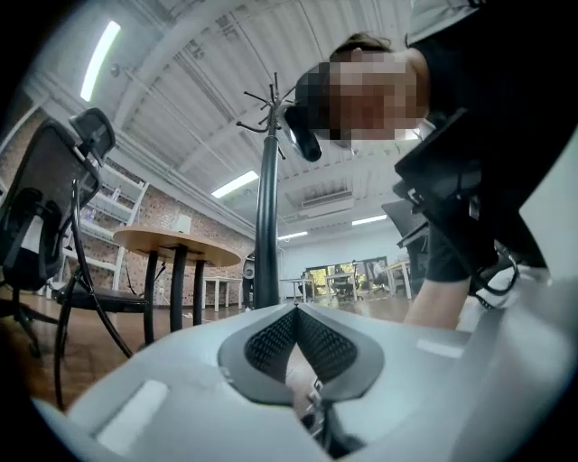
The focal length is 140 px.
Input: How far do you reckon the point at [253, 201] is from the point at [309, 189]?
a. 2.18 m
b. 1.51 m
Output: b
Input: Calculate the distance from the point at [302, 246] to the point at [241, 224].
a. 5.67 m
b. 3.86 m
c. 2.63 m
d. 8.32 m
Output: c
Input: Is the gap between the camera and the point at [302, 246] smaller than 2.4 m?
a. No
b. Yes
Output: a
